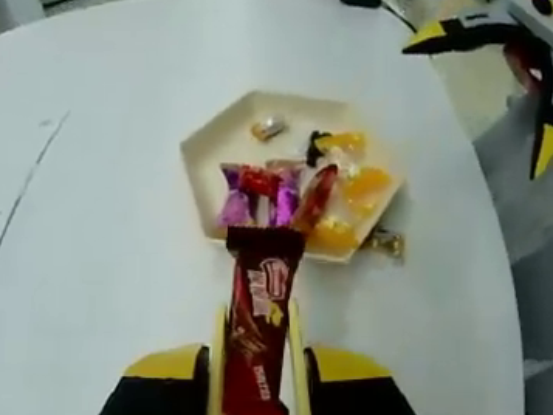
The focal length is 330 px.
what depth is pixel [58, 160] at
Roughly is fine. Approximately 14 in.
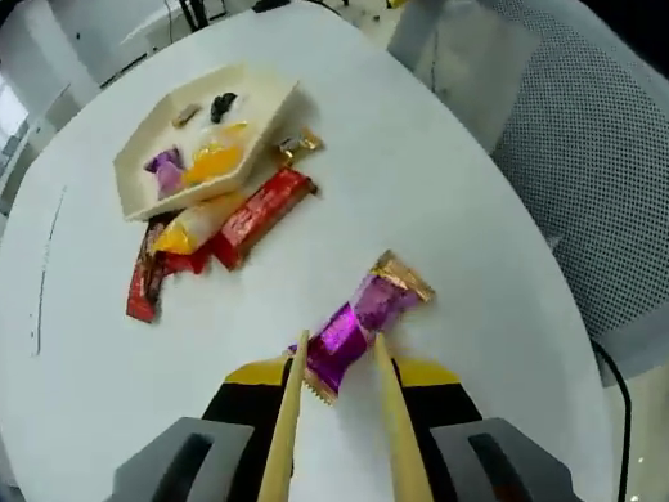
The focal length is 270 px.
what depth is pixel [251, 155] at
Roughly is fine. Approximately 7 in.
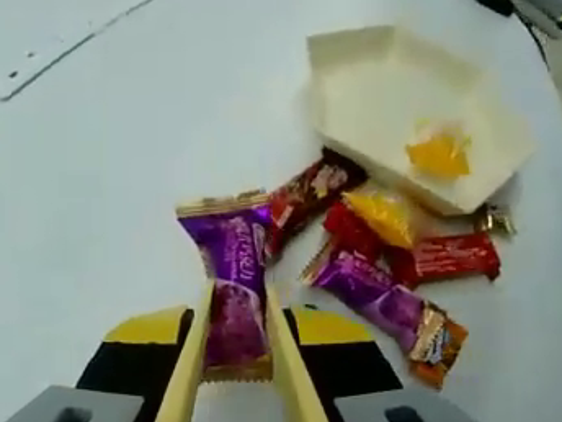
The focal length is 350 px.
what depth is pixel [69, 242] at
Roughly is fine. Approximately 7 in.
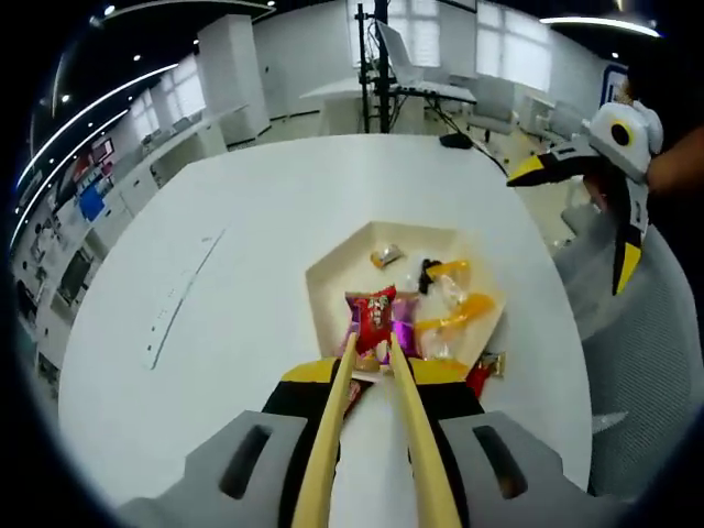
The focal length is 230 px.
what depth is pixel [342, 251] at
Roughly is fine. Approximately 11 in.
